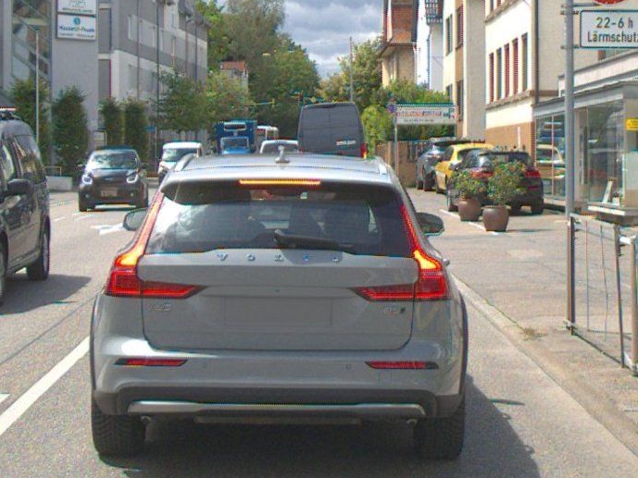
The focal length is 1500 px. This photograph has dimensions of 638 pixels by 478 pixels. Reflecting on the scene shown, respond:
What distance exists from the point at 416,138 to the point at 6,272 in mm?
45241

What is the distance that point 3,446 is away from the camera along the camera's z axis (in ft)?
25.8

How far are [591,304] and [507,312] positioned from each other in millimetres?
1009

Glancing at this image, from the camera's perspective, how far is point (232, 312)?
638cm

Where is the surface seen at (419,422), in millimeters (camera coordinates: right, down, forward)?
(448, 782, 6724)

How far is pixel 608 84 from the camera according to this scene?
31513 millimetres

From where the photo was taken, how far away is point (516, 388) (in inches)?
390

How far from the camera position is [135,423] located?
6.90 metres

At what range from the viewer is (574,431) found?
332 inches

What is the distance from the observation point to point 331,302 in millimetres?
6667

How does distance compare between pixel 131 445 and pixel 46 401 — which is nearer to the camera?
pixel 131 445

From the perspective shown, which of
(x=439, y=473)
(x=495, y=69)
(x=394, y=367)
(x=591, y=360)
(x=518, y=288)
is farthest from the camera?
(x=495, y=69)

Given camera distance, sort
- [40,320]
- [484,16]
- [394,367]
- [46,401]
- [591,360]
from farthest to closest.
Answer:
[484,16]
[40,320]
[591,360]
[46,401]
[394,367]

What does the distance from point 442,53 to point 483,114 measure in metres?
16.5

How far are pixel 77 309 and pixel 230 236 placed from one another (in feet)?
24.6

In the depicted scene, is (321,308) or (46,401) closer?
(321,308)

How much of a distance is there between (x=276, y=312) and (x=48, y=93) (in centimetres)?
5081

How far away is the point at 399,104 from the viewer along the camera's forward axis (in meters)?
57.8

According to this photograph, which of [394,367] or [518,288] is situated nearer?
[394,367]

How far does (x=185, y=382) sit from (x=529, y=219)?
2490cm

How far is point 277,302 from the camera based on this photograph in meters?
6.68

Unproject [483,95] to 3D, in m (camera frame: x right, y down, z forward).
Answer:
(6.35, -5.29, 57.37)

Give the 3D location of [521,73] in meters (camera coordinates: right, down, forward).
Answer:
(5.97, -4.65, 43.68)
